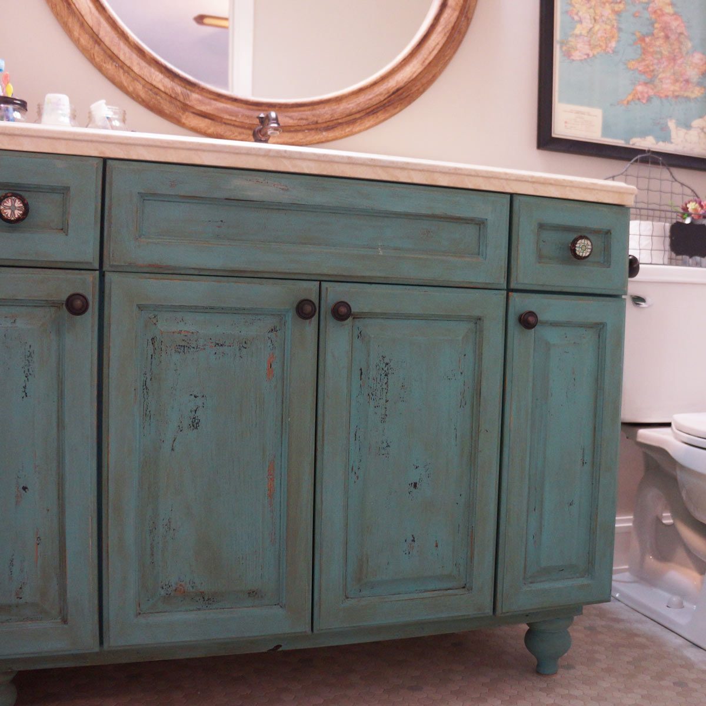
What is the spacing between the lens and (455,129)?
163 cm

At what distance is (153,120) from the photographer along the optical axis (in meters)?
1.41

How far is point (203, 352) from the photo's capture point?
98cm

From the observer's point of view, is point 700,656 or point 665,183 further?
point 665,183

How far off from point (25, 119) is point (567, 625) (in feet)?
4.51

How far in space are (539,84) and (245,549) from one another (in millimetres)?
1325

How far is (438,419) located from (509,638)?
0.63 metres

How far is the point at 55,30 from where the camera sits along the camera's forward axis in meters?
1.33

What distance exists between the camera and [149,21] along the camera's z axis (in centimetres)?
137

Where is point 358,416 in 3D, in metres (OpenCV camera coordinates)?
(0.01, 0.10, 1.04)

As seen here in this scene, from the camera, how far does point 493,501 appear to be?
1117 mm

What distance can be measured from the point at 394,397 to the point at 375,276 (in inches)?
7.4

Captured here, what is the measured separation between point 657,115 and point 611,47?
0.71 feet

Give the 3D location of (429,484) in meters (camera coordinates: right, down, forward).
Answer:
(0.12, 0.21, 1.09)

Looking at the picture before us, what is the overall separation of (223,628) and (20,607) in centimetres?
28

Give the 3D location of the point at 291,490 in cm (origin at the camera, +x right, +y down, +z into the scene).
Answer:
(-9, 21, 102)

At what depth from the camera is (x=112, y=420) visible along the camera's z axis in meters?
0.95

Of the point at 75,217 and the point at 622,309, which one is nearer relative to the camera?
the point at 75,217

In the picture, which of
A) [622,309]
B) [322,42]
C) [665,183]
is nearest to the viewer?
[622,309]

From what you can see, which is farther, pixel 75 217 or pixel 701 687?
pixel 701 687

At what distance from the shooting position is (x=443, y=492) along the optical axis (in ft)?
3.59

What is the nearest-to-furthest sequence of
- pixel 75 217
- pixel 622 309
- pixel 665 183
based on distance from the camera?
1. pixel 75 217
2. pixel 622 309
3. pixel 665 183

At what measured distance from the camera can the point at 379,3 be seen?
1521 millimetres
